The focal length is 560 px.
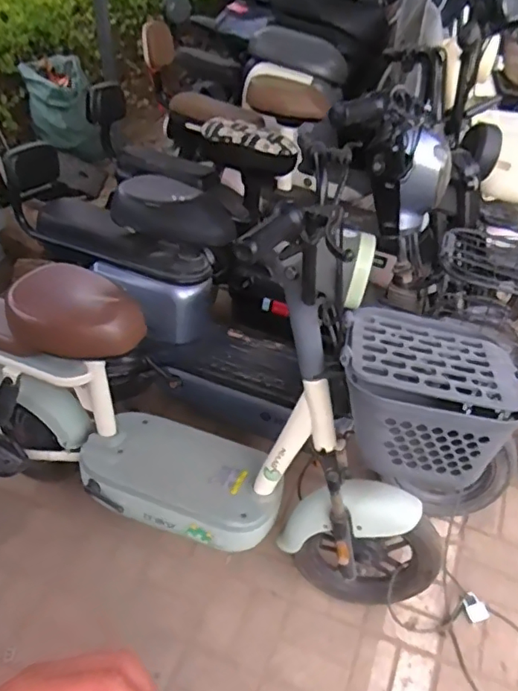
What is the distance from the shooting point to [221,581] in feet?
4.60

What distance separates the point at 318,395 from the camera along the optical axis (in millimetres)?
1075

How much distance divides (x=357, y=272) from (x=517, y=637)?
1.02 metres

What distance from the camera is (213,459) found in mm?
1351

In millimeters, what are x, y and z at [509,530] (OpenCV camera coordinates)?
(700, 517, 1496)

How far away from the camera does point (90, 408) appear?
52.74 inches

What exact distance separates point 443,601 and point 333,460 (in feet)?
1.81

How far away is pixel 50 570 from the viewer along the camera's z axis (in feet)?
4.82

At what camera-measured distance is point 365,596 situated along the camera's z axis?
4.421 ft

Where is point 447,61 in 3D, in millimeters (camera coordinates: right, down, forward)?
(502, -742, 1593)

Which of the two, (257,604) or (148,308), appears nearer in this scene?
(257,604)

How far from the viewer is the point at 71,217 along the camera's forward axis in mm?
1518

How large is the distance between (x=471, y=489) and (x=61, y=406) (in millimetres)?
1088

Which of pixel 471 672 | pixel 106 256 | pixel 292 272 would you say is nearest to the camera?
pixel 292 272

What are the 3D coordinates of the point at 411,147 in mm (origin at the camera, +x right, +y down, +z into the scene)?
(292, -373, 1128)

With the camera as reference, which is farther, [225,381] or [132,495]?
[225,381]

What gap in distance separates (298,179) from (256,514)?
1174 mm

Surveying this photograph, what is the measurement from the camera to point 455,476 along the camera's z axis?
0.97 meters

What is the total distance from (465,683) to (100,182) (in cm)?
242.9

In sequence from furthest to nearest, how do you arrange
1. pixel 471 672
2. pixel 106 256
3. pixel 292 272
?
1. pixel 106 256
2. pixel 471 672
3. pixel 292 272

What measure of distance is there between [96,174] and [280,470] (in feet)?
6.43

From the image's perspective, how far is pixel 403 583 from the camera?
4.215 ft

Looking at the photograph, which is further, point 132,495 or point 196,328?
point 196,328
